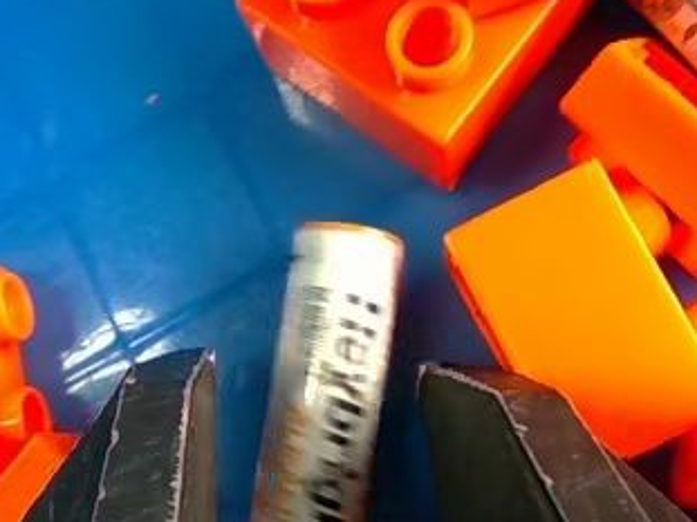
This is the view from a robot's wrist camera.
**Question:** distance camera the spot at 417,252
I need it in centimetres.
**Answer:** about 11.3 centimetres

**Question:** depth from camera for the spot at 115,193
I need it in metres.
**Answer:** about 0.117 metres

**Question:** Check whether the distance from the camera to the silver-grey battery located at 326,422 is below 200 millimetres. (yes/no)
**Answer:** yes

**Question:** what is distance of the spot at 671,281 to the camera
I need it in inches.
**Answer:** about 4.3 inches

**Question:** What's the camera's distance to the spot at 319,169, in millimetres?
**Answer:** about 115 millimetres

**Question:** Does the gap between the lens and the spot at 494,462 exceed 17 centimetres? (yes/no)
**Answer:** no

